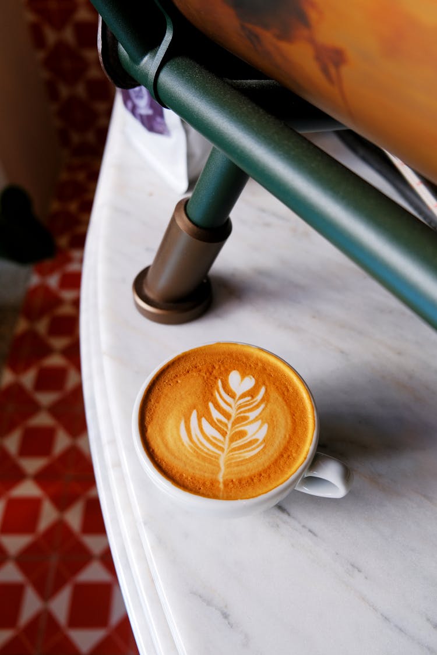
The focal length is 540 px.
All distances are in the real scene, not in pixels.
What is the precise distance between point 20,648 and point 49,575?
0.09 m

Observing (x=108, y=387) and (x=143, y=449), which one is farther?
(x=108, y=387)

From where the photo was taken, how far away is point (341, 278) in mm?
395

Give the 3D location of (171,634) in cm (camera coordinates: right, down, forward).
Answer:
(-2, 14, 25)

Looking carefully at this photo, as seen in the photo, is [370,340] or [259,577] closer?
[259,577]

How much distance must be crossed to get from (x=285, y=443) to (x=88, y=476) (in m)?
0.65

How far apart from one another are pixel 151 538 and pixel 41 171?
1.03m

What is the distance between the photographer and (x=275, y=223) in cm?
43

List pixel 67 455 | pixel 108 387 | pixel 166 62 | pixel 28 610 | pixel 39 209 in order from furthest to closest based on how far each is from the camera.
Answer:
pixel 39 209, pixel 67 455, pixel 28 610, pixel 108 387, pixel 166 62

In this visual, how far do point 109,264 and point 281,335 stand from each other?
0.14 m

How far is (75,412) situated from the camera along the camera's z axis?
90cm

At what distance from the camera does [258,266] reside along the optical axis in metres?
0.40

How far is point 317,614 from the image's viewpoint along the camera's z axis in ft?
0.82

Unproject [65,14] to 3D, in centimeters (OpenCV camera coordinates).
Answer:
(-29, -59, 102)

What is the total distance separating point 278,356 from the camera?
311 mm

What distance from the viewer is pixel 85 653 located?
70 cm

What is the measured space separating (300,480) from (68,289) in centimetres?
86

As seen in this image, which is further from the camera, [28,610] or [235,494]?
[28,610]

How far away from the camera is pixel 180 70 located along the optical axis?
0.22 metres

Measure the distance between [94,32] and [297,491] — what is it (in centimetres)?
105

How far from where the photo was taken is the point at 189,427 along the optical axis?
0.27 meters

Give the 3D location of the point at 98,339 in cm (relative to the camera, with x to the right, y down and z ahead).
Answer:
(-8, 1, 36)

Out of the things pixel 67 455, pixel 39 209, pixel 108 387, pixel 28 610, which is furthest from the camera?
pixel 39 209
